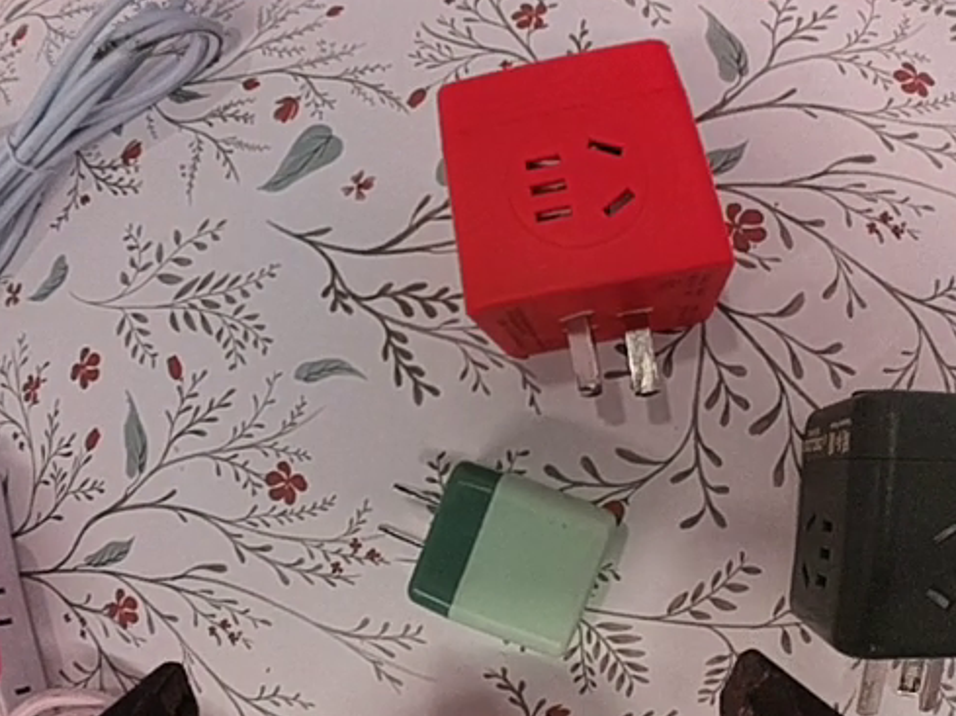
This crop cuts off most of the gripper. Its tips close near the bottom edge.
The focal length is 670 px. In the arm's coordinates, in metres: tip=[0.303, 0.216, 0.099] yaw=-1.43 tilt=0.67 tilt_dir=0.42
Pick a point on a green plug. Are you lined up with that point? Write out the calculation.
Green plug: at (515, 548)
Where the gripper would land if lowered vertically: (518, 623)
Error right in the picture ≈ 0.000 m
Error up in the picture ≈ 0.019 m
Picture right, in the arm's axes = (cos(yaw), sin(yaw)) = (cos(-1.43), sin(-1.43)) = (0.140, -0.990)
Picture up, in the arm's axes = (-sin(yaw), cos(yaw)) = (0.990, 0.140)
Move = error right × picture right + error up × picture up = 0.000 × (0.140, -0.990) + 0.019 × (0.990, 0.140) = (0.019, 0.003) m
Target = tip + move = (0.303, 0.216) + (0.019, 0.003) = (0.322, 0.219) m
Distance to move = √(0.019² + 0.003²) = 0.019 m
Lined up (within 0.02 m)? 0.019 < 0.02, so yes
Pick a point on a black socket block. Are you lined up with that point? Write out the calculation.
Black socket block: at (931, 493)
Where the gripper would land if lowered vertically: (518, 623)
Error right in the picture ≈ 0.092 m
Error up in the picture ≈ 0.025 m
Picture right, in the arm's axes = (cos(yaw), sin(yaw)) = (cos(-1.43), sin(-1.43)) = (0.140, -0.990)
Picture up, in the arm's axes = (-sin(yaw), cos(yaw)) = (0.990, 0.140)
Move = error right × picture right + error up × picture up = 0.092 × (0.140, -0.990) + 0.025 × (0.990, 0.140) = (0.038, -0.088) m
Target = tip + move = (0.303, 0.216) + (0.038, -0.088) = (0.341, 0.128) m
Distance to move = √(0.038² + (-0.088)²) = 0.096 m
Lined up (within 0.02 m)? 0.096 ≥ 0.02, so no
